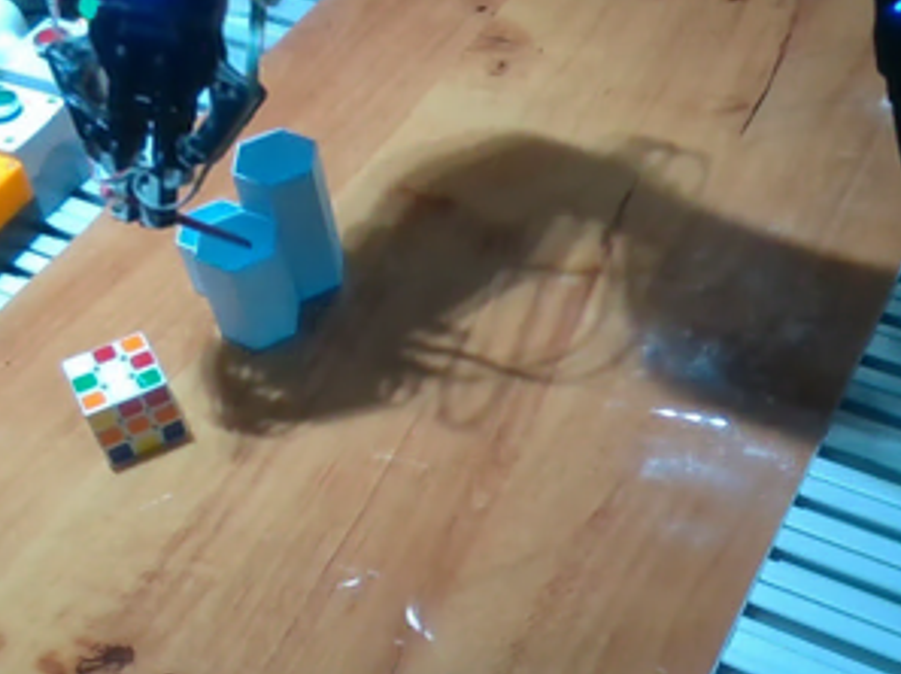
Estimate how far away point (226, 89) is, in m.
0.801
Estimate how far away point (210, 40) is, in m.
0.803
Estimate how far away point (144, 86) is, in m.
0.817
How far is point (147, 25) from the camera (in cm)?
80.7
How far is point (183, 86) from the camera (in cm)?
81.0
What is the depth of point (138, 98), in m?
0.832
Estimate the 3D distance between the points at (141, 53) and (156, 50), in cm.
1.0
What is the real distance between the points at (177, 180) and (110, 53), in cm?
8.2
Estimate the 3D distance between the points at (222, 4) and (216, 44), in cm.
2.3
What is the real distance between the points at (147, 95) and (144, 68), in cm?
1.6
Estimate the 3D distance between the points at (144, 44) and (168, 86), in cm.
3.0
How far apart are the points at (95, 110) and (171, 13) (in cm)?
10.4
